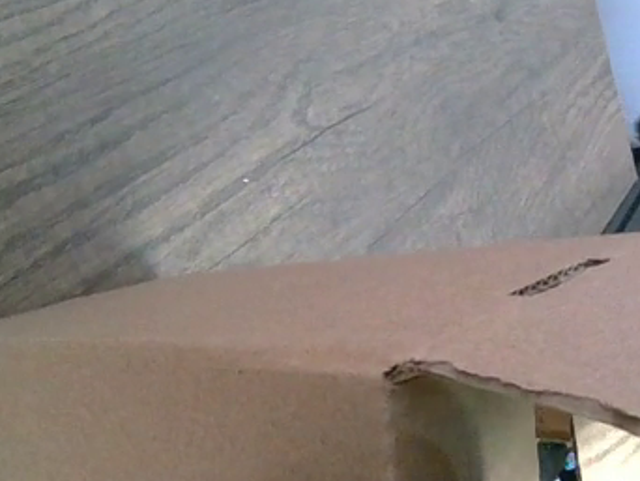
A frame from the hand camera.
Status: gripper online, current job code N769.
am i right that the spot at (148, 423) is further from camera than the spot at (586, 128)
Answer: No.
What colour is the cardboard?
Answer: Light brown
The spot at (221, 126) vs the spot at (305, 466), which is nearer the lens? Use a full sentence.
Answer: Checking the spot at (221, 126) against the spot at (305, 466), the one with less depth is the spot at (305, 466).
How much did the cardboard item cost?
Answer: The photo can't show what it cost, so I can't tell.
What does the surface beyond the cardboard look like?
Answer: It is a greyish-brown surface with a wood-grain pattern.
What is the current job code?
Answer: The current job code is N769.
